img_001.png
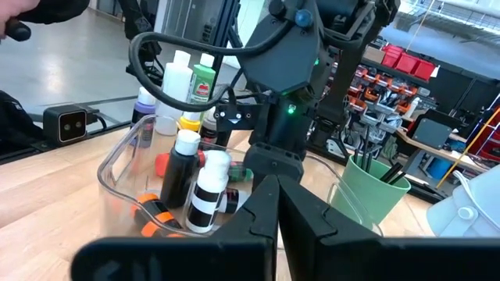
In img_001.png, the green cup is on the right.
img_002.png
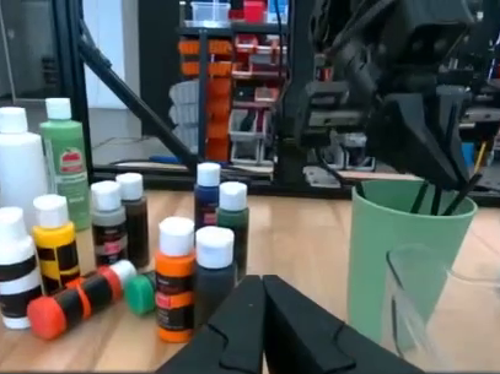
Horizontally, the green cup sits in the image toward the right.
